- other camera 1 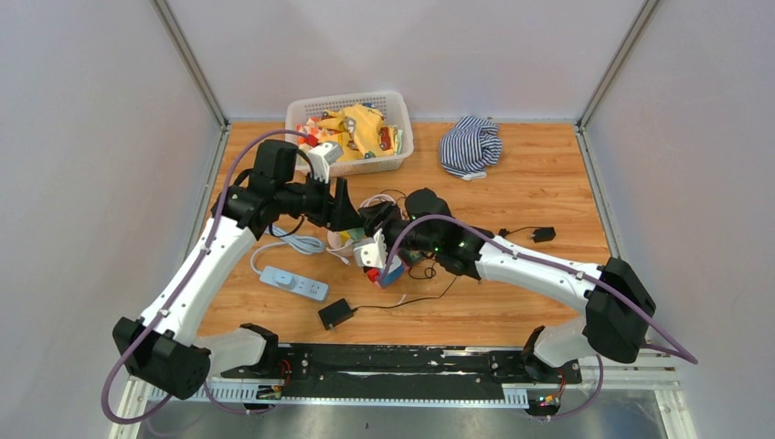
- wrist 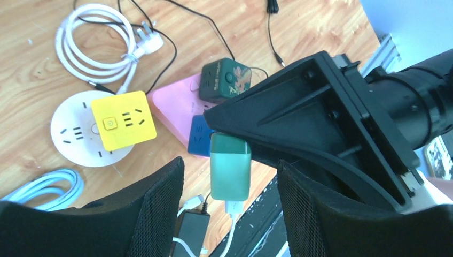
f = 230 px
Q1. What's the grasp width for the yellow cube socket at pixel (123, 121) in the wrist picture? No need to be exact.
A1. Around 6 cm, I'd say.

